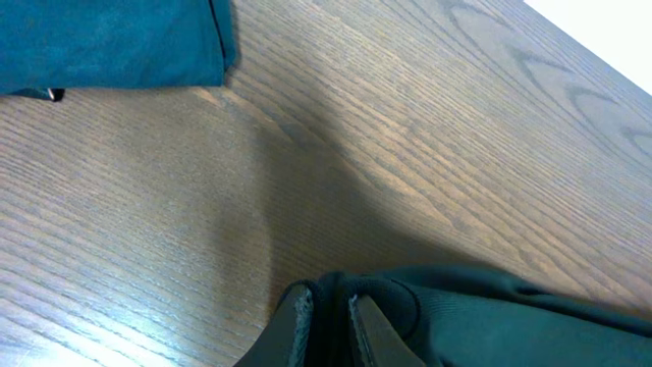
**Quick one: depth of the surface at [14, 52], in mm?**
157

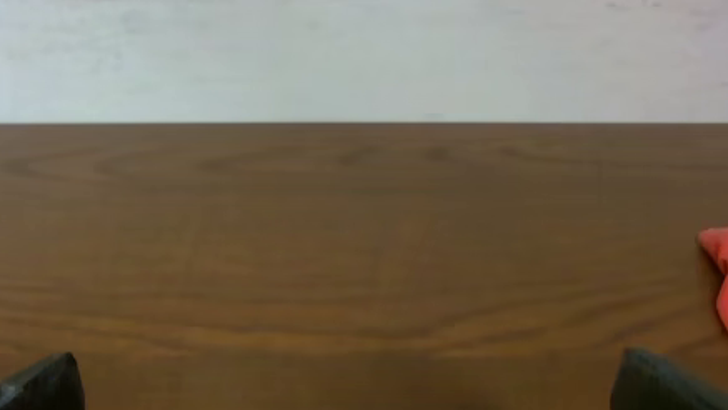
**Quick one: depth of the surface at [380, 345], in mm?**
331

